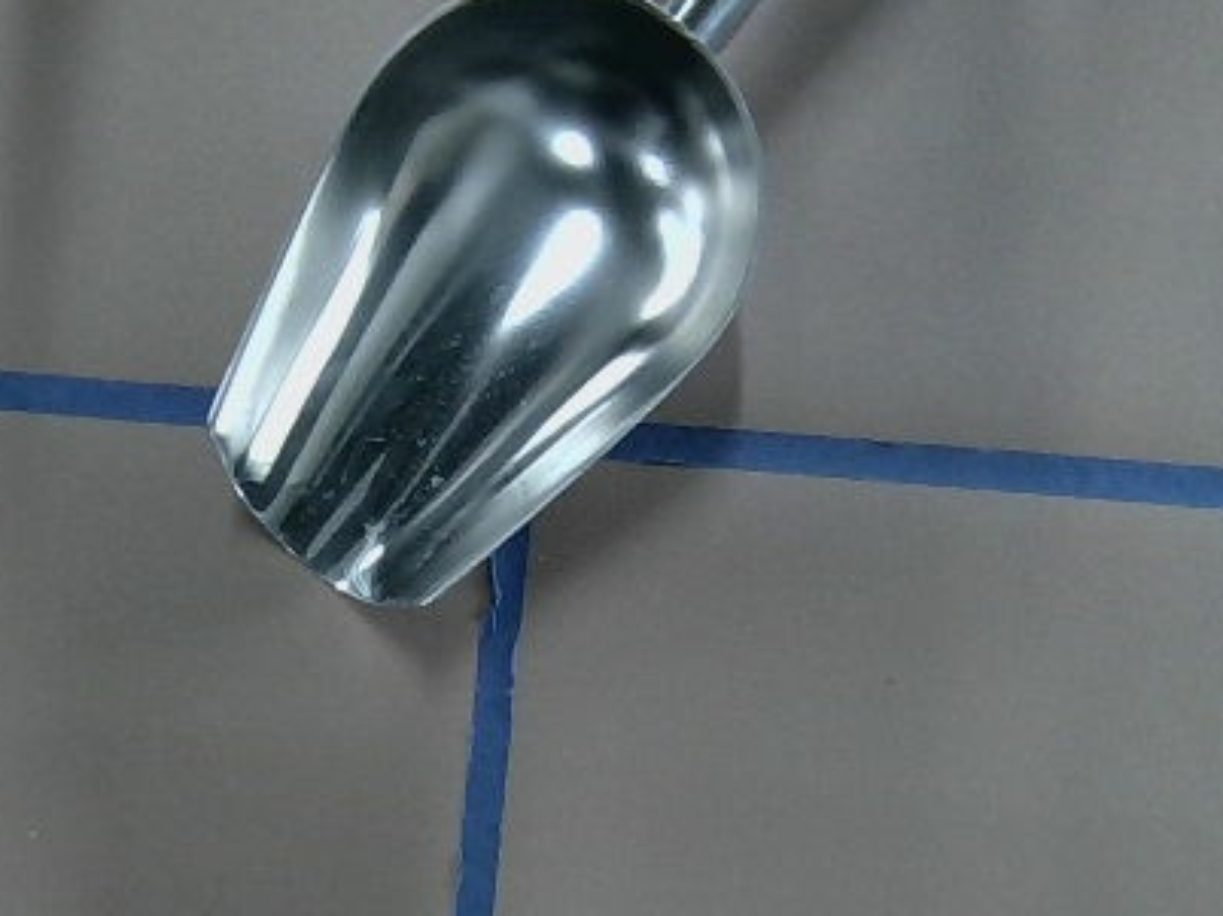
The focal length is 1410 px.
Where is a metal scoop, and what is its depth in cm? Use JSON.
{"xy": [491, 284], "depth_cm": 32.7}
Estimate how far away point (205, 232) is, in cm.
35.7
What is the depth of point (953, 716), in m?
0.341
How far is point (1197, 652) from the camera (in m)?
0.337
